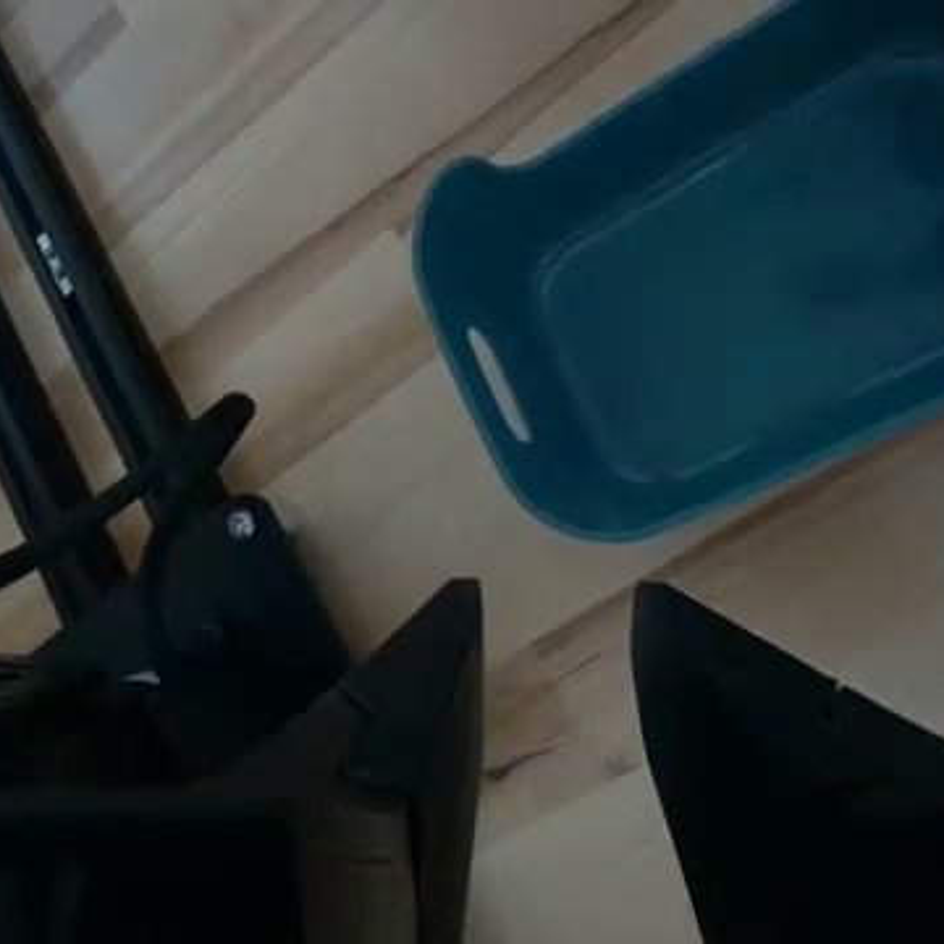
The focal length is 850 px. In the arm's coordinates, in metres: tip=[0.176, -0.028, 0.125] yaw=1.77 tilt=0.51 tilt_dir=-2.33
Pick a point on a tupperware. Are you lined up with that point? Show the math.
Tupperware: at (790, 289)
Where the gripper would land: (671, 574)
Gap right in the picture ≈ 0.034 m
Gap up in the picture ≈ 0.078 m
Picture right, in the arm's axes = (cos(yaw), sin(yaw)) = (cos(1.77), sin(1.77)) = (-0.198, 0.980)
Picture up, in the arm's axes = (-sin(yaw), cos(yaw)) = (-0.980, -0.198)
Move = gap right × picture right + gap up × picture up = 0.034 × (-0.198, 0.980) + 0.078 × (-0.980, -0.198) = (-0.083, 0.018) m
New position = tip + move = (0.176, -0.028) + (-0.083, 0.018) = (0.093, -0.010) m
Length of the move = √((-0.083)² + 0.018²) = 0.085 m
Lined up (within 0.02 m)? 0.085 ≥ 0.02, so no
